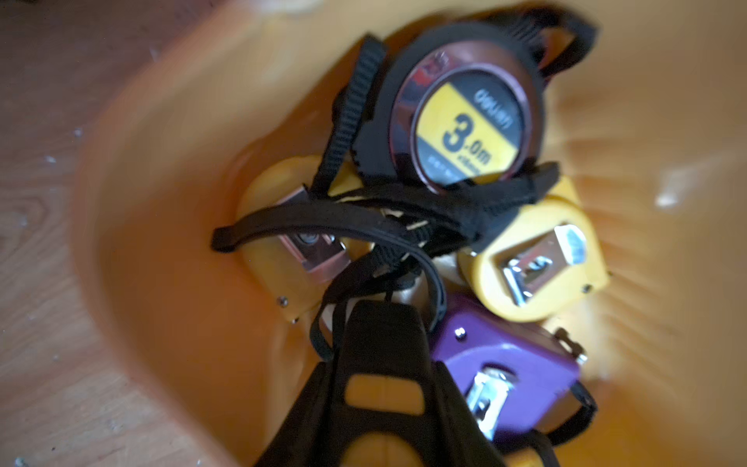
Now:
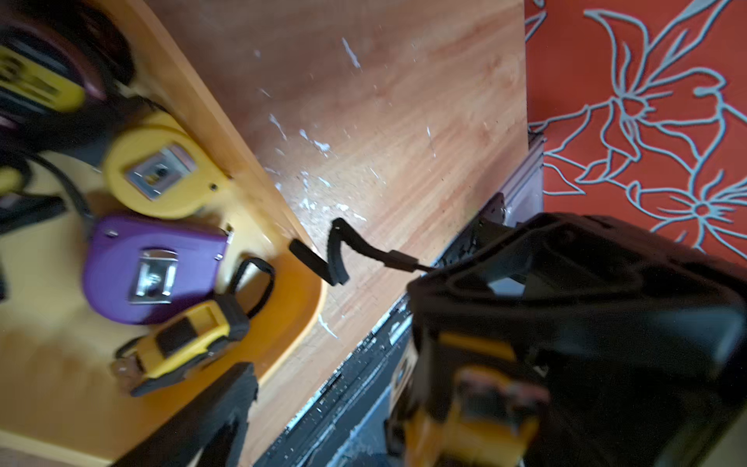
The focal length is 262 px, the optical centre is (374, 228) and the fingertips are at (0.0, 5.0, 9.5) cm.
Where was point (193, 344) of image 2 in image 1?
out of view
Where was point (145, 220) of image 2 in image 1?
[494, 321]
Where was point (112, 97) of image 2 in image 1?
[526, 164]
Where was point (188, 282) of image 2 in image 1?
[512, 415]
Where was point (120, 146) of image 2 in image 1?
[514, 223]
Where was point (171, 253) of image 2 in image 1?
[510, 377]
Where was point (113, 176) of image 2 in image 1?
[485, 259]
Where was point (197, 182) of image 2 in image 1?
[573, 280]
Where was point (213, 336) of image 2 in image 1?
out of view
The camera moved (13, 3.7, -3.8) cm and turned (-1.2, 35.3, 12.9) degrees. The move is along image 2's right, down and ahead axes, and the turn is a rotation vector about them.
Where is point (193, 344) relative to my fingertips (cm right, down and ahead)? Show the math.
In image 1: out of view, so can't triangulate
Estimated depth ≈ 17.2 cm
Right of the camera ≈ -12.0 cm
Down from the camera ≈ 7.2 cm
Offset = (right, down, depth) − fingertips = (-12.0, 7.2, 17.2) − (0.0, 5.0, 9.5) = (-12.0, 2.2, 7.7) cm
Would closing now pinch that exact spot? no
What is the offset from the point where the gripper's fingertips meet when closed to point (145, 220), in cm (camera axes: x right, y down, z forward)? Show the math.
In image 1: (494, 321)
Lens distortion: small
Corrected for the turn = (494, 321) rotated by (1.2, -35.3, -12.9) degrees = (341, 298)
Parallax in x = 341 − 145 = 196 px
Pixels from centre = 341 − 374 = -33 px
Depth = (focal length × move right − pixels from centre × move ahead) ÷ parallax = (262 × 13 − (-33) × (-3.8)) ÷ 196 = (3406 − 125.4) ÷ 196 = 3280.6 ÷ 196 = 16.7 cm
Right of the camera = (x − centre x) × depth ÷ focal length = (145 − 374) × 16.7 ÷ 262 = -14.6 cm
Down from the camera = (y − centre y) × depth ÷ focal length = (220 − 228) × 16.7 ÷ 262 = -0.5 cm
Offset = (right, down, depth) − fingertips = (-14.6, -0.5, 16.7) − (0.0, 5.0, 9.5) = (-14.6, -5.5, 7.2) cm
Would closing now pinch that exact spot? no
